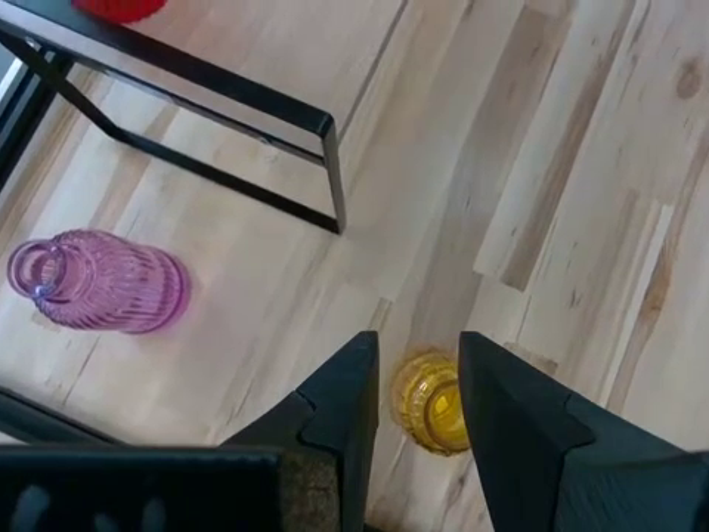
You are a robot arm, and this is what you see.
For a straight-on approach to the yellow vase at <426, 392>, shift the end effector 14 millimetres to the right and 98 millimetres down.
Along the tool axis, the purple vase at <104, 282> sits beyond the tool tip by 156 millimetres.
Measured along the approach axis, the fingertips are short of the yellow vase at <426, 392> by 129 millimetres.
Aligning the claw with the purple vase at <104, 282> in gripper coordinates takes 169 millimetres to the left and 44 millimetres down.
